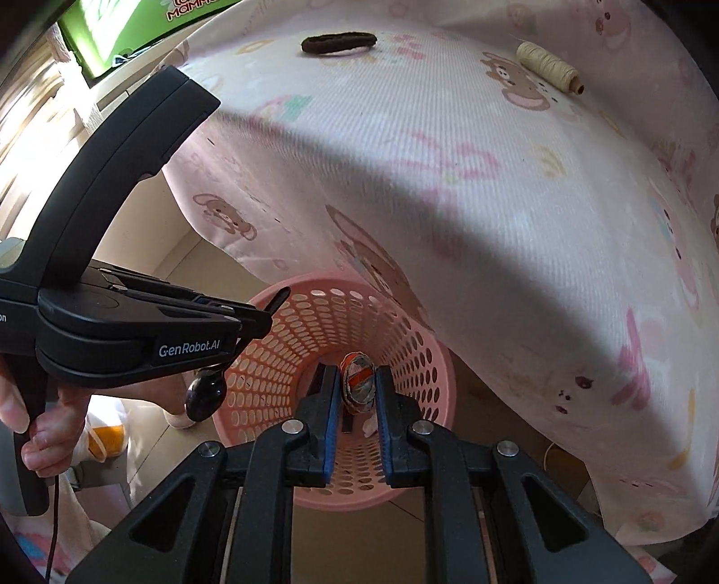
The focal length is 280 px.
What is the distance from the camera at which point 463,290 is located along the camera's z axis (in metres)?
0.073

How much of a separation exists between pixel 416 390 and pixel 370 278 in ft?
0.752

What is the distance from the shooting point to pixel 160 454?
398 mm

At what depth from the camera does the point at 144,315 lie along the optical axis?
0.214 ft

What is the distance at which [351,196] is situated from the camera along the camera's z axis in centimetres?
7.7

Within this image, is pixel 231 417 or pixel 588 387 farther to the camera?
pixel 231 417

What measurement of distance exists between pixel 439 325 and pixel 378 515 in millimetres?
433

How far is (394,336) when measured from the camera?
0.345m

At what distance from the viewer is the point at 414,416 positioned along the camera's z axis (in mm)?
87

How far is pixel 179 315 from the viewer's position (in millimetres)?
88

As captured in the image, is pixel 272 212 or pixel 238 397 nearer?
pixel 272 212

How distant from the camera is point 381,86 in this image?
0.280ft

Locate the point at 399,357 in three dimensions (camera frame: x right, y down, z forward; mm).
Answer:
(55, 74, 366)

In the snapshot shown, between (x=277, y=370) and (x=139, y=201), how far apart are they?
0.394m

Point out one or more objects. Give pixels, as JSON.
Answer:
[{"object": "crumpled wrapper", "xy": [358, 380]}]

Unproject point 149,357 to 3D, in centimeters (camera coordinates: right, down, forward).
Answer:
(-6.1, 1.6, 6.2)

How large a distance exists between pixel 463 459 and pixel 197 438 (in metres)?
0.535

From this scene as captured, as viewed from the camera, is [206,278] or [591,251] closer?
[591,251]
